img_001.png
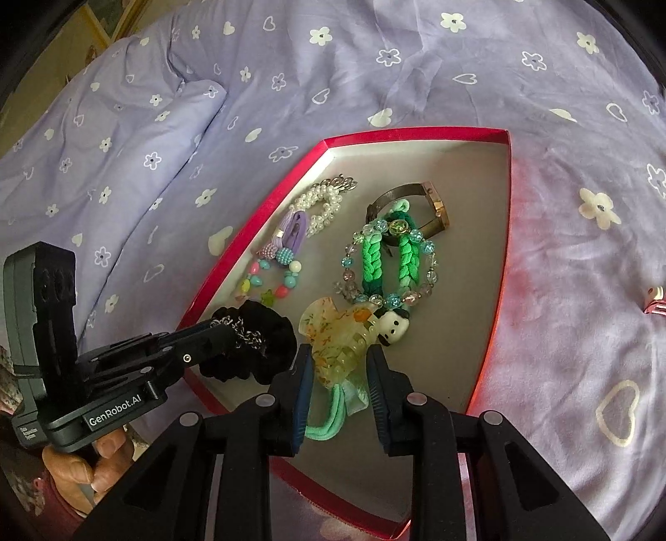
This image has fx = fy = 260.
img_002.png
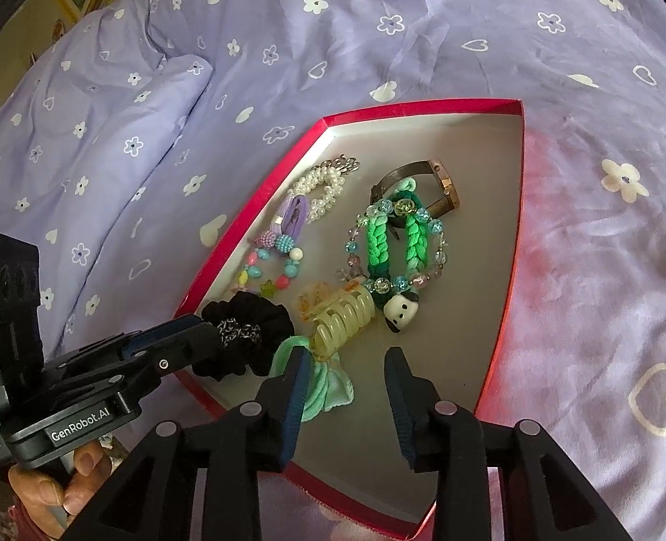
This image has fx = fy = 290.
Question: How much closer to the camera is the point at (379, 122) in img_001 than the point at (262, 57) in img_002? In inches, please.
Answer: 5.8

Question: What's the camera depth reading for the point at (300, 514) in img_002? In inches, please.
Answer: 3.6

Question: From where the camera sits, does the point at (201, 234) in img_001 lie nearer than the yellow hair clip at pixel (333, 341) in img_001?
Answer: No

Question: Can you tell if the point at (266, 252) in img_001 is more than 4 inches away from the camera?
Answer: Yes

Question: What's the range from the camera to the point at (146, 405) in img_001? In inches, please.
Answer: 3.7

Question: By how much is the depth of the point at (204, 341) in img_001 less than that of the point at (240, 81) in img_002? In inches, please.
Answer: 13.2

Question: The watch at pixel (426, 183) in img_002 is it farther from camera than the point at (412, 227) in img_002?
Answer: Yes

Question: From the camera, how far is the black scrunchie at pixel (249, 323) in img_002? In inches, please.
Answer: 7.0

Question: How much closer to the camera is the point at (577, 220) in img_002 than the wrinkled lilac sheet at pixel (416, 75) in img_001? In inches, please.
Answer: 6.0

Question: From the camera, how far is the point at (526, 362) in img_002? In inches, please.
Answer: 4.1

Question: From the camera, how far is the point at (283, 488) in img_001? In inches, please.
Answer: 3.8

